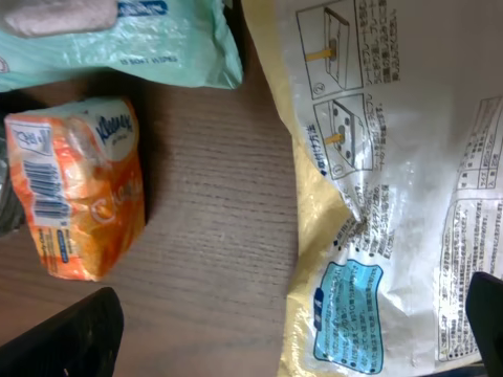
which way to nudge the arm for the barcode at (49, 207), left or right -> For the barcode at (49, 207), it's left.
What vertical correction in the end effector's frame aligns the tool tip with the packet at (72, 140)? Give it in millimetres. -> The up/down move of the end effector in its own frame that lines it up with the packet at (72, 140) is 36 millimetres up.
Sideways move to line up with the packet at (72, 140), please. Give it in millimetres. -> 77 millimetres to the left to line up with the packet at (72, 140).
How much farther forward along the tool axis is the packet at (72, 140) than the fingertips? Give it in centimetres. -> That'd be 4.5 centimetres.
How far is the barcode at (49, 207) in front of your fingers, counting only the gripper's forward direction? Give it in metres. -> Something like 0.044 metres.
